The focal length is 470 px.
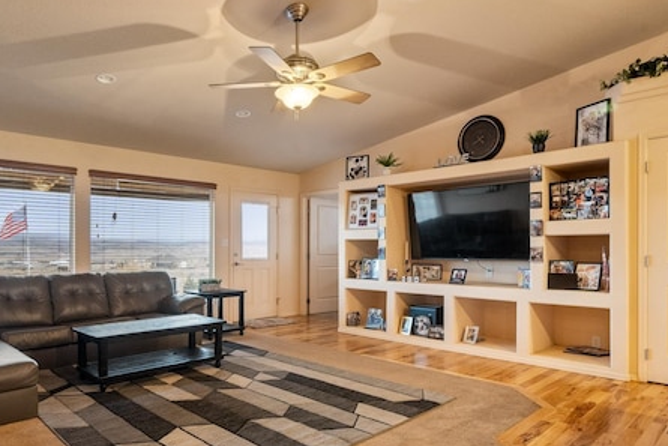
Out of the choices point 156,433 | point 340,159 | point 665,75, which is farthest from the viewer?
point 340,159

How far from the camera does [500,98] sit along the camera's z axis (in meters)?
5.25

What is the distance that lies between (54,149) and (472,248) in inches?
186

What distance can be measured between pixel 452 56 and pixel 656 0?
4.63 ft

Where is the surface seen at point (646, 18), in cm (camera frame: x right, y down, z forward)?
(239, -157, 395)

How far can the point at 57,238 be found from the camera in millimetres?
4966

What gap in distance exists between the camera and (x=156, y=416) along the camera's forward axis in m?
2.82

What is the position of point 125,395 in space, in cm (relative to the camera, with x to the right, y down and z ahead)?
(-151, 125, 318)

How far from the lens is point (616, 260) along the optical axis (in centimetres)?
409

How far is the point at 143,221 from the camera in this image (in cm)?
572

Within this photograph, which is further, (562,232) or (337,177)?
(337,177)

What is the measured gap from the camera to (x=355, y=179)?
619cm

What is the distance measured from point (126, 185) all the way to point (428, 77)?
369 cm

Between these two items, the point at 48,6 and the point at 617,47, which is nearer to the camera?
the point at 48,6

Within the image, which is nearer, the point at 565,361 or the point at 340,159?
the point at 565,361

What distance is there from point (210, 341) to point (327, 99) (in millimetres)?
2968

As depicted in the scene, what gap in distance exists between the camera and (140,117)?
4.75m

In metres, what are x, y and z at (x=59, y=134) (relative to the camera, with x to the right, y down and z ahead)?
(-3.00, -0.97, 4.87)

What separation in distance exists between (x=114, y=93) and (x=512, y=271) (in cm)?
444

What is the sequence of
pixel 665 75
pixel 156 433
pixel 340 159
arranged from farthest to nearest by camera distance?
pixel 340 159, pixel 665 75, pixel 156 433

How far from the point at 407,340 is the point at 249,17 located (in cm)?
379

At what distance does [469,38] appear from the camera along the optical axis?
3915mm

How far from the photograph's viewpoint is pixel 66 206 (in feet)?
16.6
